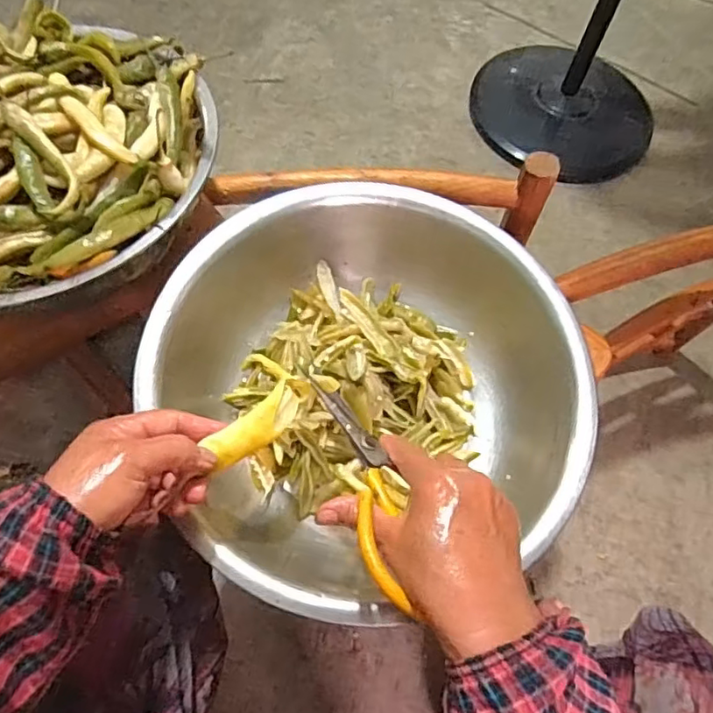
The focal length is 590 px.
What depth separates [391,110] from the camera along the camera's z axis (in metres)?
1.278

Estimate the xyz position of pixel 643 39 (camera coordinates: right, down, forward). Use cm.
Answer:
(69.8, -77.0, 144.2)

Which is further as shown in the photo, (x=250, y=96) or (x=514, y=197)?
(x=250, y=96)

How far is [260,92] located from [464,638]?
124.3cm

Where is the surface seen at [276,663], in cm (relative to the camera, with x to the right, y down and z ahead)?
(-10.7, 40.9, 79.1)

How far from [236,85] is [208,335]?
976 millimetres

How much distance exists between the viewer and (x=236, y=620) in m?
0.792

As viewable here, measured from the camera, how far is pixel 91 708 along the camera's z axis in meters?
0.381

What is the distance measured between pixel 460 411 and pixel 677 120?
119.9cm

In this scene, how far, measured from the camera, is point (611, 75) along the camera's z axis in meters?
1.270

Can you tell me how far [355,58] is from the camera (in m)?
1.373

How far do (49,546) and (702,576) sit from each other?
0.925 metres

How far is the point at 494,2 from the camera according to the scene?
1.505m

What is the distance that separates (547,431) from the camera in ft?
1.640

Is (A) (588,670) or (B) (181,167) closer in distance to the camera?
(A) (588,670)

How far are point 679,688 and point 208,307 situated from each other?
1.428 ft

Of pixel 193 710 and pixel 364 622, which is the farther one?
pixel 193 710

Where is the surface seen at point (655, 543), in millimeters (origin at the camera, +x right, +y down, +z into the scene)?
(452, 282, 896)

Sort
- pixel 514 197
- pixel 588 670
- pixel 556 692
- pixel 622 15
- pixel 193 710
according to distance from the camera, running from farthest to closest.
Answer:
pixel 622 15
pixel 514 197
pixel 193 710
pixel 588 670
pixel 556 692

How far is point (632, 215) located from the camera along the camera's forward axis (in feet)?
3.841

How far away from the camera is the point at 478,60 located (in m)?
1.377

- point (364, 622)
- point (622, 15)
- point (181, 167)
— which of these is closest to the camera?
point (364, 622)

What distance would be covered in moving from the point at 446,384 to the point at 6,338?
42.7 cm
